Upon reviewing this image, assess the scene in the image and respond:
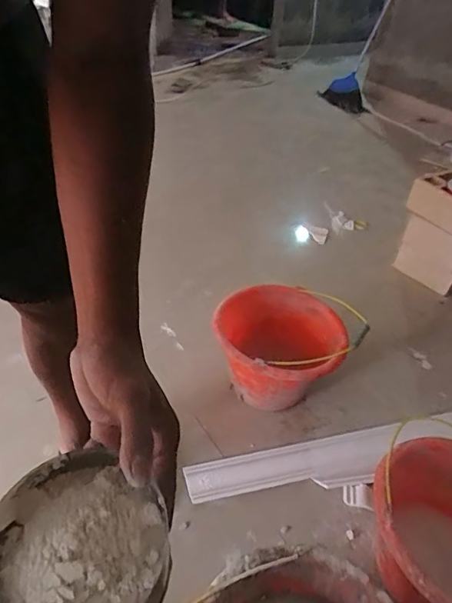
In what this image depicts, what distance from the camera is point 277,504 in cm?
89.6

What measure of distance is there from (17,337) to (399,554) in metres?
1.05

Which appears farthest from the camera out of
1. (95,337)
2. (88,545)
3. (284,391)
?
(284,391)

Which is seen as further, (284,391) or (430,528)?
(284,391)

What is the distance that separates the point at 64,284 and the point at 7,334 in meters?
0.75

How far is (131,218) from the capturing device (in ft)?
1.22

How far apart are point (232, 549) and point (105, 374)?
660 millimetres

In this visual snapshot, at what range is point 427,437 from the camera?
0.85m

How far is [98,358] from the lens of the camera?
329 millimetres

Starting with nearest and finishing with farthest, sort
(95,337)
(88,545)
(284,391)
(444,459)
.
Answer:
1. (88,545)
2. (95,337)
3. (444,459)
4. (284,391)

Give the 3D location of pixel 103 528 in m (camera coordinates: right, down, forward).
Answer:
(-0.072, 0.134, 0.265)

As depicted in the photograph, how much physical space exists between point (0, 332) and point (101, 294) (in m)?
1.04

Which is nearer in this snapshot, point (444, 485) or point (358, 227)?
point (444, 485)

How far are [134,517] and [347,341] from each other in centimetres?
80.0

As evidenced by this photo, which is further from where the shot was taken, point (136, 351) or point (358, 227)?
point (358, 227)

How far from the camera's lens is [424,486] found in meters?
0.90

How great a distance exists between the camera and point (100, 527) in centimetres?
26.5

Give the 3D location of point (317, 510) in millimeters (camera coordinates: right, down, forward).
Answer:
(183, 416, 895)

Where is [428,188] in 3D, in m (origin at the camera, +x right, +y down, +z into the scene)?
(0.664, -0.372, 1.472)

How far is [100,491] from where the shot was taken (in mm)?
285

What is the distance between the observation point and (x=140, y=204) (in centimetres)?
37.9

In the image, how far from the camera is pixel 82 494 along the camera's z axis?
11.16 inches

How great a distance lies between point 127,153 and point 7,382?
104.6cm
